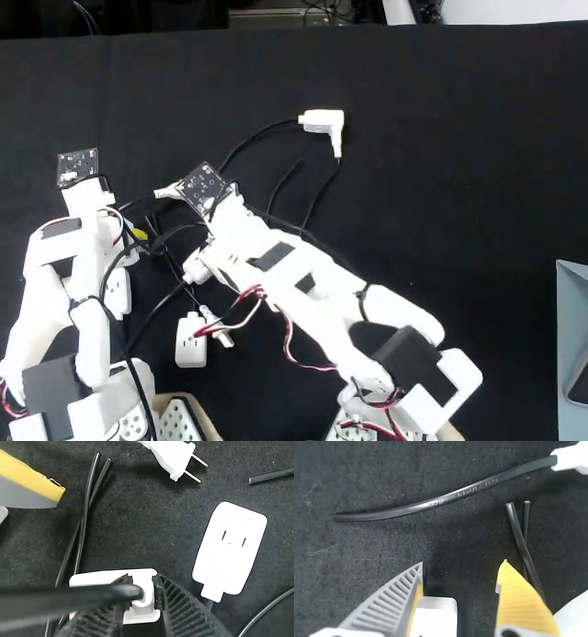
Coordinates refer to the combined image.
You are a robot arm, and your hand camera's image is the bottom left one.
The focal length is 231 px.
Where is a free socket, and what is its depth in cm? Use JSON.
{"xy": [230, 552], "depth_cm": 13.0}
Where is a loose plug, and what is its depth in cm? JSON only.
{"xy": [169, 451], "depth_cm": 14.2}
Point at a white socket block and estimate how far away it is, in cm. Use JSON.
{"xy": [92, 580], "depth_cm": 12.9}
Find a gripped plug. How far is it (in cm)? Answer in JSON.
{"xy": [143, 603], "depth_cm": 12.0}
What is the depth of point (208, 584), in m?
0.130
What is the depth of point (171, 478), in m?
0.151
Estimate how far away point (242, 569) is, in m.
0.129
